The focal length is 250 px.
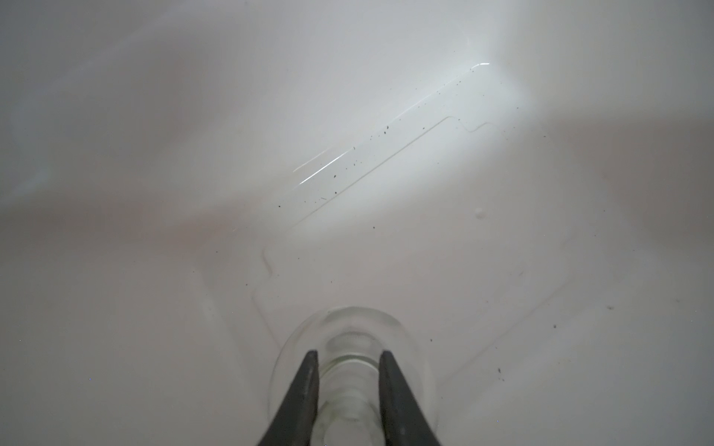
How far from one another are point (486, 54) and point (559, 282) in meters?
0.161

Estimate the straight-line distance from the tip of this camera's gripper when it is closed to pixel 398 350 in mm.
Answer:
78

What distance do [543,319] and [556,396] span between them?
45 millimetres

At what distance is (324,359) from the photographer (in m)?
0.104

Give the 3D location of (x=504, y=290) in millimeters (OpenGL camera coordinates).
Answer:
(106, -43, -169)

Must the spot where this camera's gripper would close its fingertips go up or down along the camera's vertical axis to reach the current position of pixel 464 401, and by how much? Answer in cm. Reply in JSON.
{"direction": "down", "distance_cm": 5.6}

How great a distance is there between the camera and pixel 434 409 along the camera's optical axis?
0.510 feet

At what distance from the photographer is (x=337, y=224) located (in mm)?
178

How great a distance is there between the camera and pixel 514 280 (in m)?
0.170

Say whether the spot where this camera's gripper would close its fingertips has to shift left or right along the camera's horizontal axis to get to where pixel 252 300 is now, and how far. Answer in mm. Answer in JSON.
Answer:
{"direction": "left", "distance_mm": 64}

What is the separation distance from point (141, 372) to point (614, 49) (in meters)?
0.339

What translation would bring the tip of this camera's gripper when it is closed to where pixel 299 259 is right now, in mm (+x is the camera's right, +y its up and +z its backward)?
(-33, 27, -81)

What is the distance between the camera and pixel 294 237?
0.177 meters

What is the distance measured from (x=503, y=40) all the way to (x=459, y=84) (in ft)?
0.118

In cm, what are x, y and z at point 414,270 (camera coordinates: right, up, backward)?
(4.6, -3.1, -17.3)

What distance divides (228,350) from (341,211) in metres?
0.116

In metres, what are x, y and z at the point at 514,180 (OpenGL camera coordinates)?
(0.121, 0.029, -0.181)

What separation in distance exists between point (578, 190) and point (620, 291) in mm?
68

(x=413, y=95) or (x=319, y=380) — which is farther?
(x=413, y=95)

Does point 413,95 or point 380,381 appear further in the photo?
point 413,95

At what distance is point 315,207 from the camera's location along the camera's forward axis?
0.179 meters

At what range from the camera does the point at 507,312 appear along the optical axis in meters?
0.167

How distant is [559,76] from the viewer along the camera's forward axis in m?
0.164

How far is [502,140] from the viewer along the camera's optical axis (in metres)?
0.186
